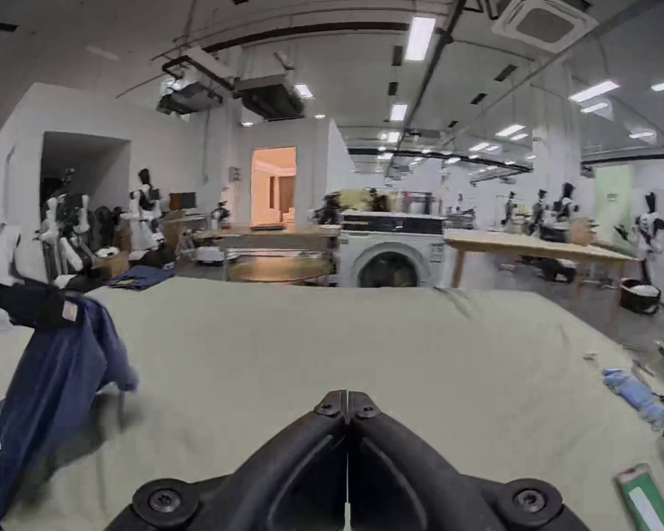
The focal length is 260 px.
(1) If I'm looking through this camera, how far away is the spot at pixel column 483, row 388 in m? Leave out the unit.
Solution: 0.40
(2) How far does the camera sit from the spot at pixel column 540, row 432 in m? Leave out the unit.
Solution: 0.26
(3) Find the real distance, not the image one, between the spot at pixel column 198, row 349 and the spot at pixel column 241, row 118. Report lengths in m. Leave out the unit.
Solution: 6.85
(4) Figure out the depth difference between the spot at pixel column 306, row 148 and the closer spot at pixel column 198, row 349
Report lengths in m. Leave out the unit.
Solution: 5.38
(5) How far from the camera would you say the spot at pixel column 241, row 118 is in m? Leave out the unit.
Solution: 5.79
